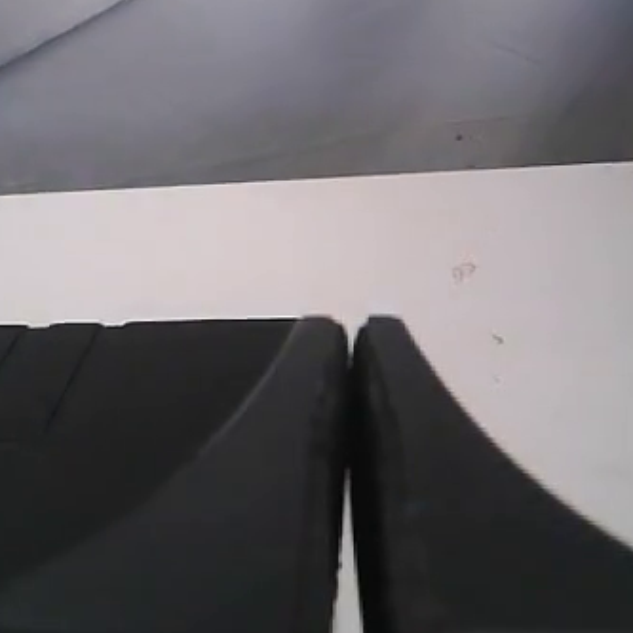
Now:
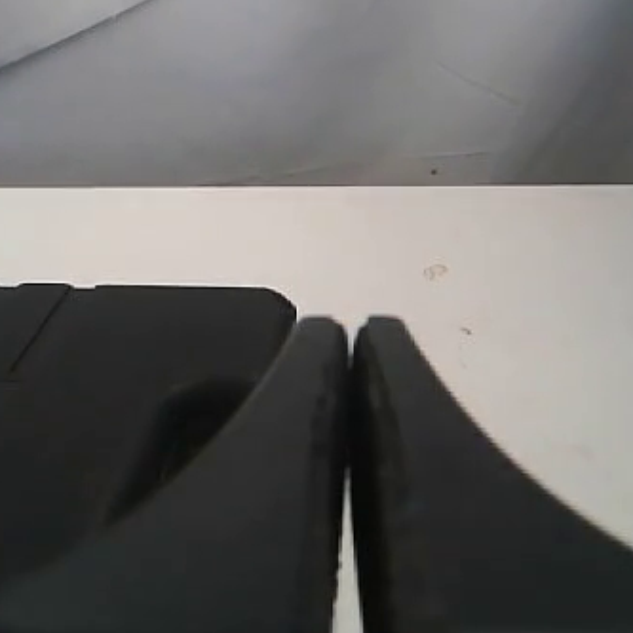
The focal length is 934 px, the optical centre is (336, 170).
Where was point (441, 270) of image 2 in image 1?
[471, 270]
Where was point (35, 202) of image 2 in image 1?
[60, 208]
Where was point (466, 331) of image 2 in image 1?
[499, 339]
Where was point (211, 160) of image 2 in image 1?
[234, 136]
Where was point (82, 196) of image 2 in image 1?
[106, 199]
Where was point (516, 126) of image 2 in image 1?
[541, 86]
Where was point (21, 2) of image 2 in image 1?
out of view
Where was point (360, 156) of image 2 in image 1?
[383, 125]
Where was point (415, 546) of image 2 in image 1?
on the gripper
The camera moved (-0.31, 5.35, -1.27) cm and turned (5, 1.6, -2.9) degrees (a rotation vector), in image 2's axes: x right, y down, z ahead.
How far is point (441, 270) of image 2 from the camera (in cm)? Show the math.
Match in image 1: (471, 270)
Lens distortion: small
With the camera's turn undone = (471, 270) rotated by (-5, -1.6, 2.9) degrees = (439, 359)
Disparity in y = 359 - 270 = 89 px
Pixels from centre = 359 - 170 = 189 px
Depth = (focal length * move down - pixels from centre * move ahead) / disparity = (934 * 5.35 - 189 * (-1.27)) / 89 = (4996.9 - (-240.03)) / 89 = 5236.93 / 89 = 58.8 cm
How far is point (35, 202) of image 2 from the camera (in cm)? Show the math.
Match in image 1: (60, 208)
Lens distortion: small
With the camera's turn undone = (60, 208) rotated by (-5, -1.6, 2.9) degrees = (26, 276)
Disparity in y = 276 - 202 = 74 px
Pixels from centre = 276 - 170 = 106 px
Depth = (focal length * move down - pixels from centre * move ahead) / disparity = (934 * 5.35 - 106 * (-1.27)) / 74 = (4996.9 - (-134.62)) / 74 = 5131.52 / 74 = 69.3 cm
